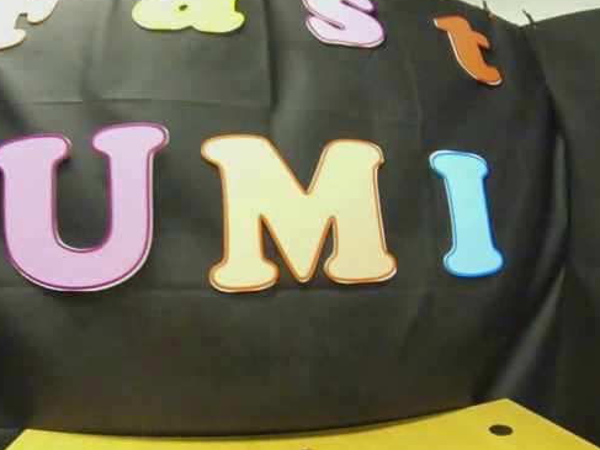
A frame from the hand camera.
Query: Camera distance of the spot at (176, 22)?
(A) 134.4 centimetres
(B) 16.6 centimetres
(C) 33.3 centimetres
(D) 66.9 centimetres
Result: (D)
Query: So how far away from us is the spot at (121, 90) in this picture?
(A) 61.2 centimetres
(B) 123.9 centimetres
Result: (A)
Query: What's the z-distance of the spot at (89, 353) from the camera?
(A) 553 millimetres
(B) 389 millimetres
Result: (A)
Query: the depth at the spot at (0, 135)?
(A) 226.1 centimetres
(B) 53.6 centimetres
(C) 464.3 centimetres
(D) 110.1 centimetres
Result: (B)
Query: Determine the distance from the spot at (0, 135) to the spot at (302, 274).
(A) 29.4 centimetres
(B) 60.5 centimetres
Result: (B)
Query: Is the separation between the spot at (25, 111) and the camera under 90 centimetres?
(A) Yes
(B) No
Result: (A)
